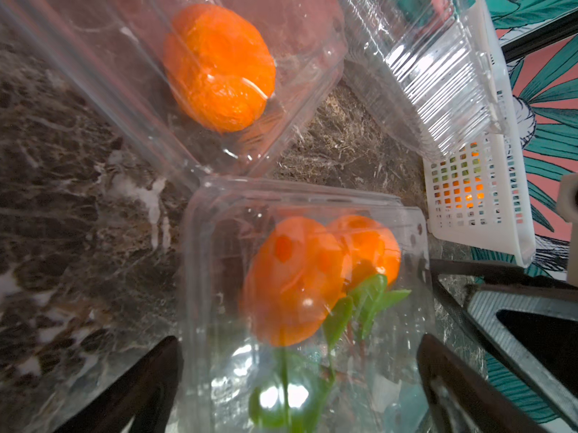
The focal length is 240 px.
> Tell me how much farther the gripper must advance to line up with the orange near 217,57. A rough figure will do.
0.06 m
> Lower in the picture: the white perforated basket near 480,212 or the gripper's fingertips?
the gripper's fingertips
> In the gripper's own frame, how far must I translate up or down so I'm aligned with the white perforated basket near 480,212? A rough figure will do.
down: 0.06 m
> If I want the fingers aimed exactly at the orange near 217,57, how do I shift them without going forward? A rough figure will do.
left: 0.03 m and up: 0.10 m
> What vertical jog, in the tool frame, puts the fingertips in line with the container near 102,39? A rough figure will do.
up: 0.10 m
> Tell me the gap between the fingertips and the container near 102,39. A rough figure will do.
0.16 m
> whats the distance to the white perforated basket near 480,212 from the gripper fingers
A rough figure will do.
0.32 m
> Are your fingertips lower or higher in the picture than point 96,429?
higher
